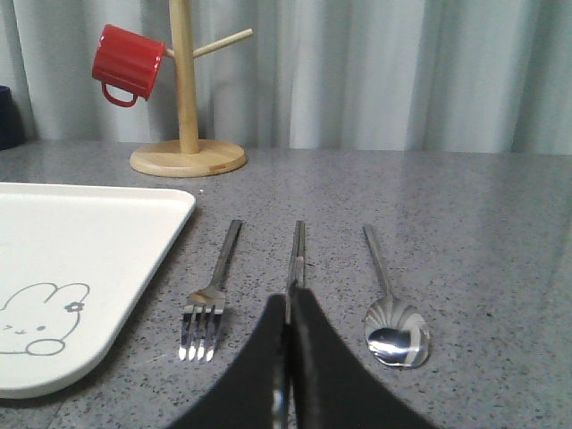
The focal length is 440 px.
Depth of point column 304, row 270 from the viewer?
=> 33.4 centimetres.
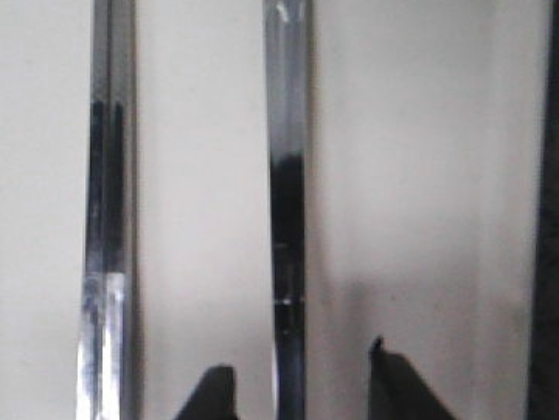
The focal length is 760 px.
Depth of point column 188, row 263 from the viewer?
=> 16.3 centimetres.
